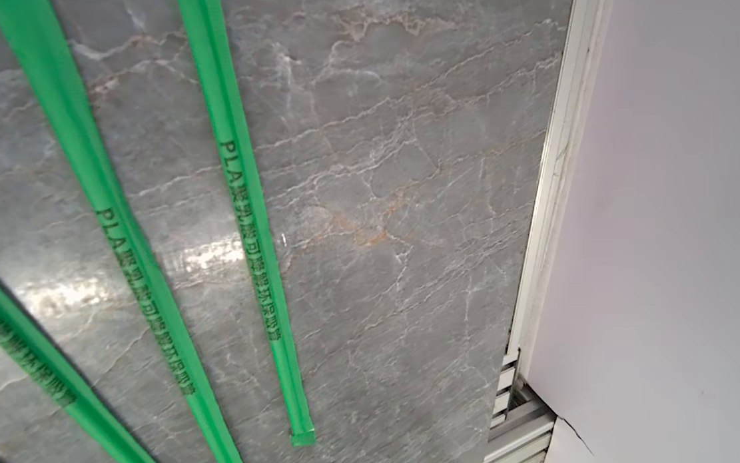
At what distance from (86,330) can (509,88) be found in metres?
0.20

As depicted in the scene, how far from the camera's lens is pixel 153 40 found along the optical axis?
14.4 cm

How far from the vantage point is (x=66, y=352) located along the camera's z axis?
0.565 feet

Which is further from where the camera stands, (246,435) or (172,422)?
(246,435)

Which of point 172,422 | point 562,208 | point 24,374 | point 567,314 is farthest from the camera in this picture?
point 567,314

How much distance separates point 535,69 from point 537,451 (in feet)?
1.16

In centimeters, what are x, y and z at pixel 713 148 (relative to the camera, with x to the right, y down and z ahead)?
(17.6, -3.9, 23.1)

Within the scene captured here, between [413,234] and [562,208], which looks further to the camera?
[562,208]

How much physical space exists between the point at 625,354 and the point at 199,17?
0.32 m

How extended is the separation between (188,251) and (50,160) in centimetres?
5.1

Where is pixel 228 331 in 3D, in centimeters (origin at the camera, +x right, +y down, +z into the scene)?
(-6.3, 4.2, 20.0)

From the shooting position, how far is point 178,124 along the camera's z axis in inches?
6.16

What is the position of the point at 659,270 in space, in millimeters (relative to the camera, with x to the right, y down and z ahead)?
(181, 23, 274)

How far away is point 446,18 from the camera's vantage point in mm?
180

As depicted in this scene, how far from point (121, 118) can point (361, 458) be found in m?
0.23

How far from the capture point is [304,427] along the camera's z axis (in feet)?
0.80

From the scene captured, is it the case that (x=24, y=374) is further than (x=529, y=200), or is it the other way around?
(x=529, y=200)

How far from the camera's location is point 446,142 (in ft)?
0.67

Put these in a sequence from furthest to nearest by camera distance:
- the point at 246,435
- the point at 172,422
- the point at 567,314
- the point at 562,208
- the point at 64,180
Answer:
the point at 567,314 → the point at 562,208 → the point at 246,435 → the point at 172,422 → the point at 64,180

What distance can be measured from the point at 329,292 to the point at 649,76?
20.4 centimetres

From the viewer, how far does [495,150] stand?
0.22m

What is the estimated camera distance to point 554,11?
0.20 m

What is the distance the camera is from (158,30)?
14.3 cm
